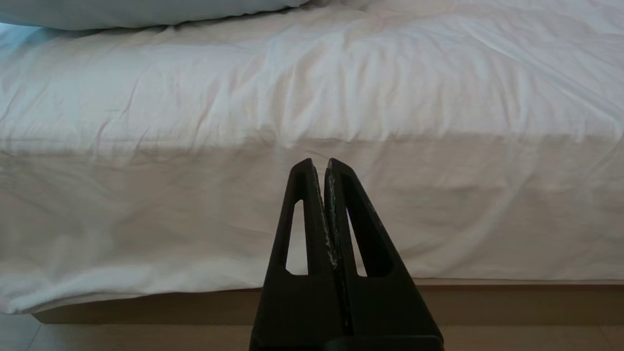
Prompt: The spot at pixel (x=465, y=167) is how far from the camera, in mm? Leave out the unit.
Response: 376

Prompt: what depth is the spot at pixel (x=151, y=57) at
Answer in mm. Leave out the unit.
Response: 413

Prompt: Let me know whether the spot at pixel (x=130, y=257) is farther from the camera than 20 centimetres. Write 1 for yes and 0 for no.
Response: 1

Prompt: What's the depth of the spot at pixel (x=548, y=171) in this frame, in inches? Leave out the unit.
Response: 14.9

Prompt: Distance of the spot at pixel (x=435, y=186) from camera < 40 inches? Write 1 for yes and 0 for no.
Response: 1

